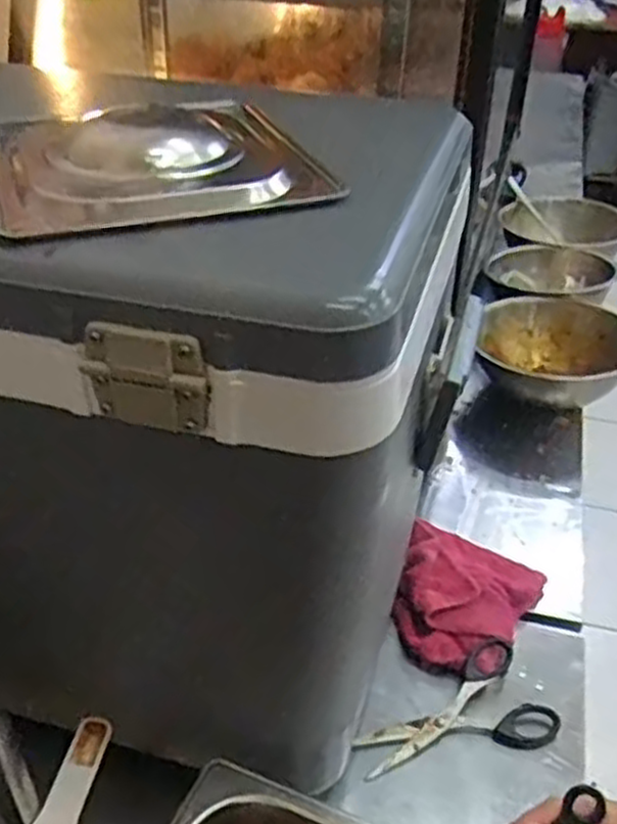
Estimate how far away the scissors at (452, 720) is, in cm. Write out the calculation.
Opposite edges: (353, 749), (502, 646)
True span across the view ~ 13.6 cm
Span in pixels = sqrt((502 - 353)**2 + (749 - 646)**2) = 181 px
Focal length ~ 810 px
Distance = focal length * true span / span in pixels = 810 * 13.6 / 181 = 60.9 cm
